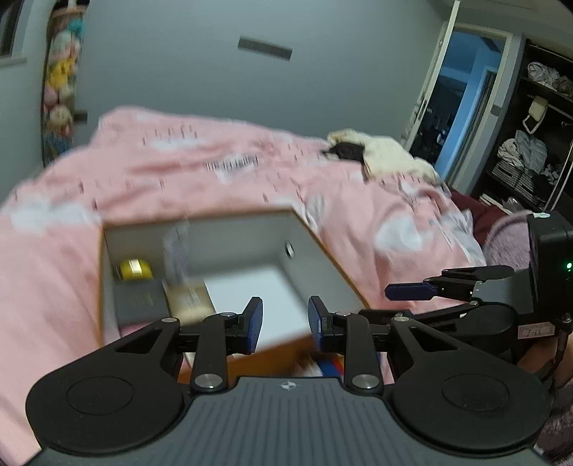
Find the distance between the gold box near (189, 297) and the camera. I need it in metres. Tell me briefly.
Estimated at 0.332 m.
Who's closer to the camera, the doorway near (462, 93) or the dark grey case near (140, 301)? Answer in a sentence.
The nearer one is the dark grey case.
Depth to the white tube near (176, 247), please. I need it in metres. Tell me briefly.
Maybe 0.325 m.
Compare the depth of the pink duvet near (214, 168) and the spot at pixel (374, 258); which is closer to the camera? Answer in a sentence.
The spot at pixel (374, 258) is nearer the lens.
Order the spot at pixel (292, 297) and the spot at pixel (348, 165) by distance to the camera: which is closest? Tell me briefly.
The spot at pixel (292, 297), I think.
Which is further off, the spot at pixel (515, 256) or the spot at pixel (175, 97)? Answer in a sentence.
The farther one is the spot at pixel (175, 97).
